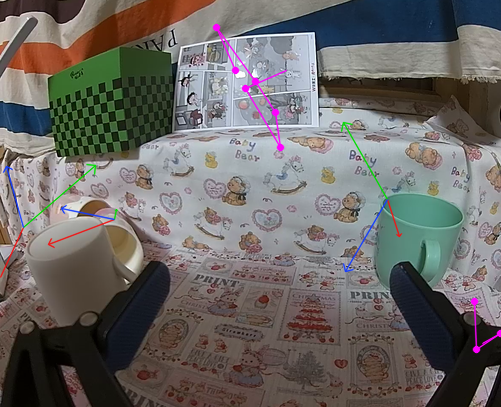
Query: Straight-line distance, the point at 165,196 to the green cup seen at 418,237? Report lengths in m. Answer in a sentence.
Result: The real-world distance between the point at 165,196 and the green cup seen at 418,237 is approximately 0.301 m.
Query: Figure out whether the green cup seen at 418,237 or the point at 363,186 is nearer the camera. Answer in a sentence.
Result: In the depth comparison of the point at 363,186 and the green cup seen at 418,237, the closer one is the green cup seen at 418,237.
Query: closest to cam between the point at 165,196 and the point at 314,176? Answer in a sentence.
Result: Comparing the point at 165,196 with the point at 314,176, the nearer to the camera is the point at 314,176.
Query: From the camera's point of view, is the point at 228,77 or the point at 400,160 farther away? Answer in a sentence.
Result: Between the point at 228,77 and the point at 400,160, the one that lies farther from the camera is the point at 228,77.
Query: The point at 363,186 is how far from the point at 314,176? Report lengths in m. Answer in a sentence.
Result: The segment joining the point at 314,176 and the point at 363,186 has a length of 0.056 m.
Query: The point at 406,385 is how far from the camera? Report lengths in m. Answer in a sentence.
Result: As far as I can tell, the point at 406,385 is 0.133 m from the camera.
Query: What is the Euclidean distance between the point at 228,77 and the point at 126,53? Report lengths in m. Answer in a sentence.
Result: The point at 126,53 lies at a distance from the point at 228,77 of about 0.164 m.
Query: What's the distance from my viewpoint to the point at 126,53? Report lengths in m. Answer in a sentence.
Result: The photo places the point at 126,53 at a depth of 0.258 m.
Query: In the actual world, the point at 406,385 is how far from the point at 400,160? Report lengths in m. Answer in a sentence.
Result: The segment joining the point at 406,385 and the point at 400,160 has a length of 0.223 m.
